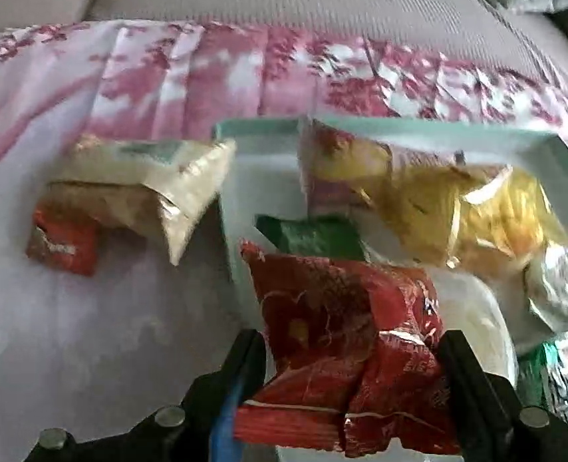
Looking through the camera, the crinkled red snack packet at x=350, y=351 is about 10.4 centimetres away.
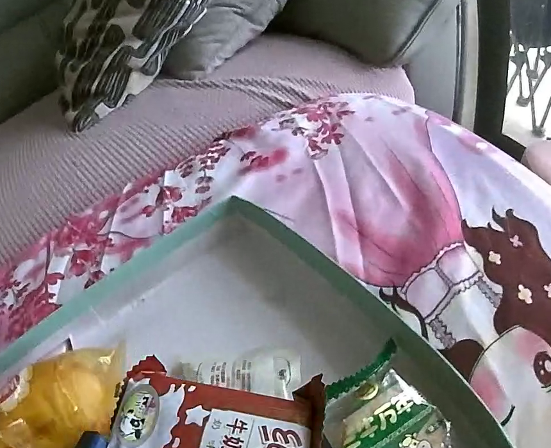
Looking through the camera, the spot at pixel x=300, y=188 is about 31.2 centimetres away.
